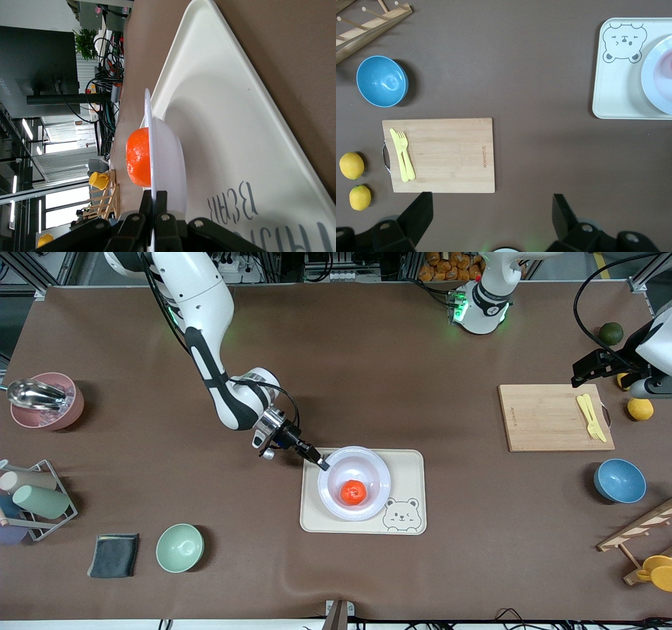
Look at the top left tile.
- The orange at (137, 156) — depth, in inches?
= 9.0
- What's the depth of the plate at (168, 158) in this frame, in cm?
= 18.1
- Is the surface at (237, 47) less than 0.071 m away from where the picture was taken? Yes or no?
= No.
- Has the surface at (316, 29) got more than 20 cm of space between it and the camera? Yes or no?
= No.
